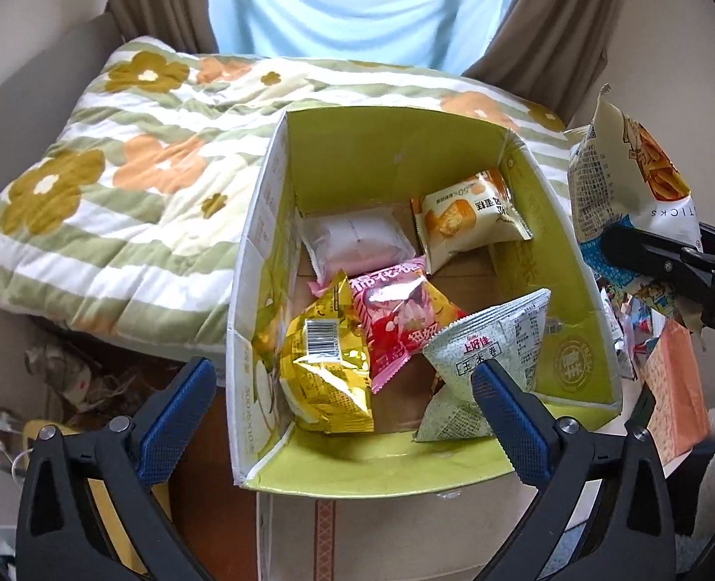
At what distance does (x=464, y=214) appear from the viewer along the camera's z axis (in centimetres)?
29.7

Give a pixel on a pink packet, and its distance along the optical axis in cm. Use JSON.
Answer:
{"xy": [395, 317], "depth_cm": 23.9}

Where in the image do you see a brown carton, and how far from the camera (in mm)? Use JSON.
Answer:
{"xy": [371, 529], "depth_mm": 218}

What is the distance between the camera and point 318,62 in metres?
0.892

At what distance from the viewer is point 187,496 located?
69.5 cm

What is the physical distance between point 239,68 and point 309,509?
4.159 feet

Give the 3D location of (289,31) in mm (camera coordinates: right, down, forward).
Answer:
(-285, -1124, 948)

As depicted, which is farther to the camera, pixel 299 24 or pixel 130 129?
pixel 299 24

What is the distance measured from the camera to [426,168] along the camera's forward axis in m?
0.337

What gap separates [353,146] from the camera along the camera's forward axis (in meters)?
0.305

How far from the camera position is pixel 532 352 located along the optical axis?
0.206 meters

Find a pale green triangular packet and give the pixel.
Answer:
(486,352)

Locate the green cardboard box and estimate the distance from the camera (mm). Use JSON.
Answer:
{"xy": [395, 149], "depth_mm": 317}

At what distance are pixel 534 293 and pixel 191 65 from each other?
1.281 metres

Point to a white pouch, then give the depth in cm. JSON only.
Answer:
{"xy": [356, 238], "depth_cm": 30.4}

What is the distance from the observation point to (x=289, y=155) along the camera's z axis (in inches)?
11.24

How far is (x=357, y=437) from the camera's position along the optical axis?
24.9 cm

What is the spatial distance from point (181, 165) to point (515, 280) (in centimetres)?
76.7

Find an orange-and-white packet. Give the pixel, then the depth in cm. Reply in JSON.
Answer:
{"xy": [470, 217], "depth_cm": 29.3}

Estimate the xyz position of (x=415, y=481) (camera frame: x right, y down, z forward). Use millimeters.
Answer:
(34, 111, 150)

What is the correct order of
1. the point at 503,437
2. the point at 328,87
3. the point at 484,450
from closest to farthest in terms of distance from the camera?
the point at 503,437 < the point at 484,450 < the point at 328,87

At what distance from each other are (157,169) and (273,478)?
0.767 m

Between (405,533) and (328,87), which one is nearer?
(405,533)
